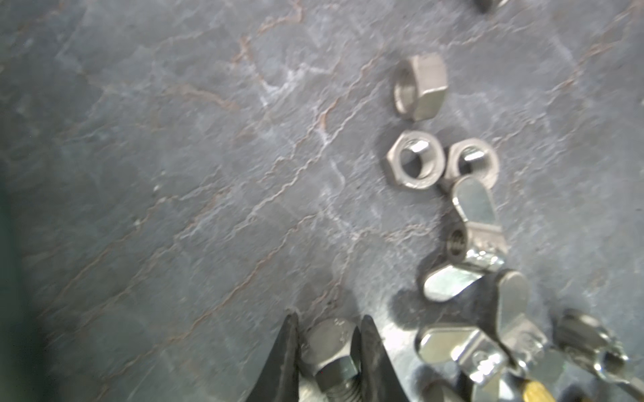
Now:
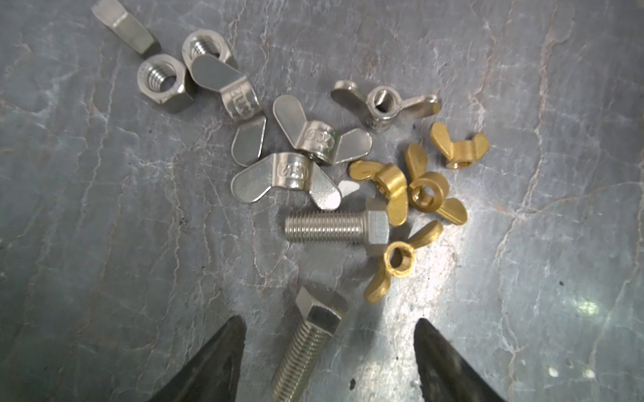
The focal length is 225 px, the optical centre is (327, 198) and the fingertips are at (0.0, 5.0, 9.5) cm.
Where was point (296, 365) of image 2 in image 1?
out of view
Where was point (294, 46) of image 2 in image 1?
[539, 207]
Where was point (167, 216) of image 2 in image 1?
[321, 286]
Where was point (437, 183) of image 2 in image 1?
out of view
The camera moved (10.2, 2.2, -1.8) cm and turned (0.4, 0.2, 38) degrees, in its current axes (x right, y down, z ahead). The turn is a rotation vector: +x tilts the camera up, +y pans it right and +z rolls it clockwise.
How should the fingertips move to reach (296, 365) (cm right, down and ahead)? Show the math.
Match in image 1: out of view, so can't triangulate
Depth by eye ≈ 10.1 cm
Right of the camera ≈ -1.4 cm
Down from the camera ≈ 7.1 cm
Offset = (right, down, depth) - fingertips = (-1.4, 7.1, 10.1) - (0.0, 5.0, 9.5) = (-1.4, 2.1, 0.6) cm
Would closing now pinch that exact spot? no
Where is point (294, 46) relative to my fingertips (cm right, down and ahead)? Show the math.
Match in image 1: (539, 207)
Lens distortion: small
Without the rotation = (539, 207) rotated by (-0.4, -0.2, -38) degrees = (499, 77)
Disparity in x = 499 - 294 = 205 px
Pixels from centre = 499 - 327 = 172 px
Depth = (focal length · move right - pixels from centre · move ahead) / disparity = (225 · 10.2 - 172 · (-1.8)) / 205 = (2295 - (-309.6)) / 205 = 2604.6 / 205 = 12.7 cm
Right of the camera ≈ -1.9 cm
Down from the camera ≈ -8.1 cm
Offset = (right, down, depth) - fingertips = (-1.9, -8.1, 12.7) - (0.0, 5.0, 9.5) = (-1.9, -13.1, 3.2) cm
Would closing now pinch that exact spot? no
